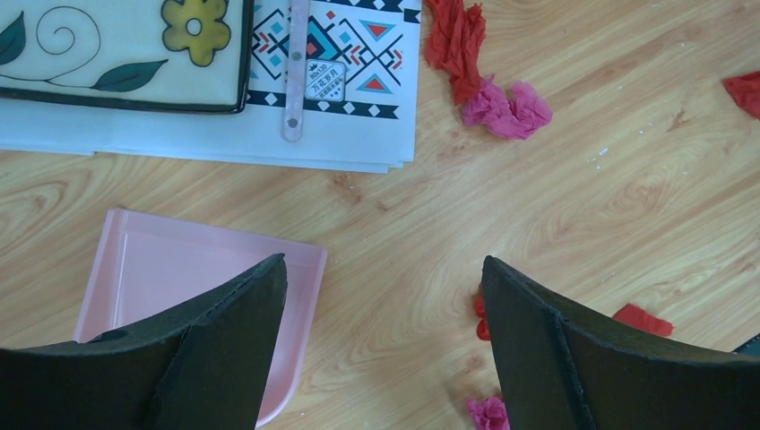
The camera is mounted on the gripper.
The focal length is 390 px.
Question: Given that the white patterned placemat at (341, 134) won't move, must the pink dustpan at (171, 270) go left or right to reach it?
1. left
2. right
Answer: 2.

Question: On screen, is the pink dustpan at (171, 270) positioned down or up compared with the white patterned placemat at (341, 134)?
1. down
2. up
Answer: 1.

